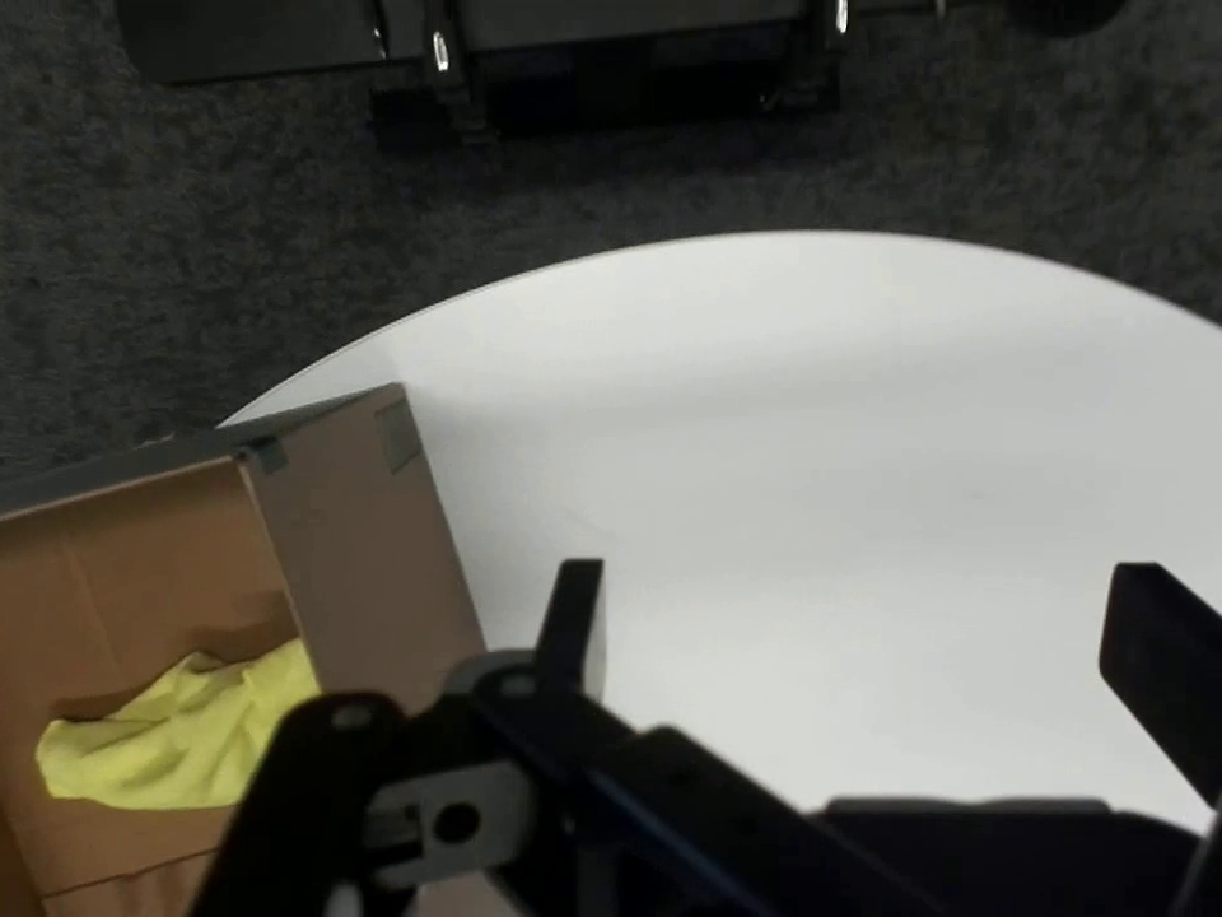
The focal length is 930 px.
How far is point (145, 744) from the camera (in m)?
0.61
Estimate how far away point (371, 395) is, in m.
0.56
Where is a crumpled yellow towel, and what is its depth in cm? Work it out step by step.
Location: (187, 745)
Opposite edges: (156, 677), (219, 808)
Apparent size = sqrt((219 - 156)^2 + (808 - 677)^2) = 145 px
Actual size: about 9.7 cm
Distance from the camera = focal length * actual size / apparent size = 930 * 9.7 / 145 = 62.2 cm
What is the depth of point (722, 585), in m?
0.67
